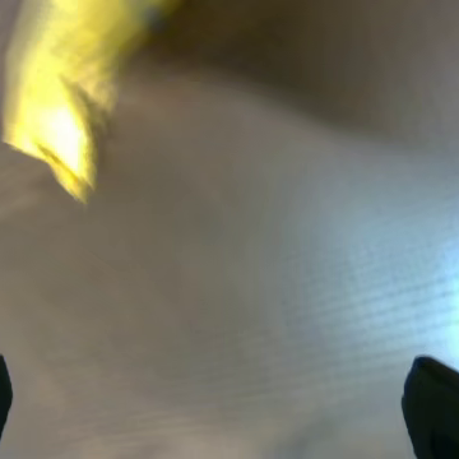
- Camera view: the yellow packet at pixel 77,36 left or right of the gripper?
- Left.
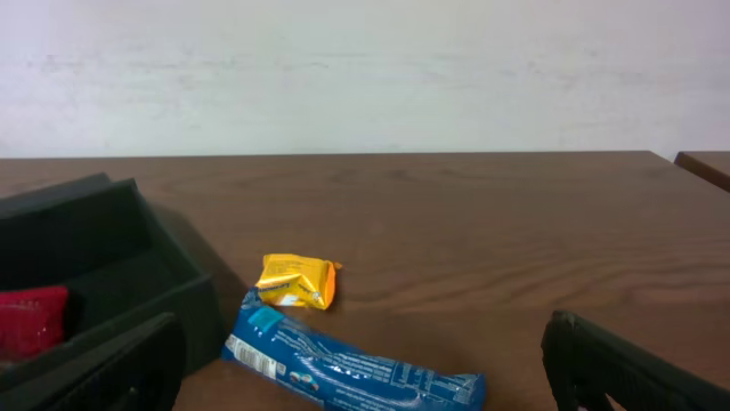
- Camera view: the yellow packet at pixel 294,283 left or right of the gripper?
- Left.
